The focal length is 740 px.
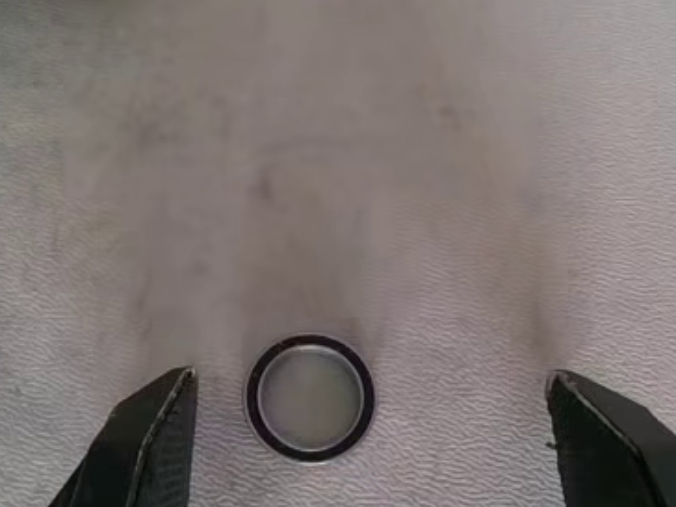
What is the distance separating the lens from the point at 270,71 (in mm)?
128

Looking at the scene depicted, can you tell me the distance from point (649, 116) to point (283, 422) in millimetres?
83

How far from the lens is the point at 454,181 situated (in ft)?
0.40

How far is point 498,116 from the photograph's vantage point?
0.422 feet

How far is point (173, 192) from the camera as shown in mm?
117

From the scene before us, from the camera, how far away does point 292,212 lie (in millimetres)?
118

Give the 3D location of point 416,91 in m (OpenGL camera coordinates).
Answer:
(0.014, 0.028, -0.129)

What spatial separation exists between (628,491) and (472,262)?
4.6 cm

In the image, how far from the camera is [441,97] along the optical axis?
12.9cm

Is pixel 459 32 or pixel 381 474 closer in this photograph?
pixel 381 474

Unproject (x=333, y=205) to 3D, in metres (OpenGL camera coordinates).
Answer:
(-0.001, 0.008, -0.119)

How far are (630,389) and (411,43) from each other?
0.07m

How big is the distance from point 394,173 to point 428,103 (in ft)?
0.05

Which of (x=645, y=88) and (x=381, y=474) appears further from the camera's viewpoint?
(x=645, y=88)

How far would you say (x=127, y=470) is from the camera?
7.5cm

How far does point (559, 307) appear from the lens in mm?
116
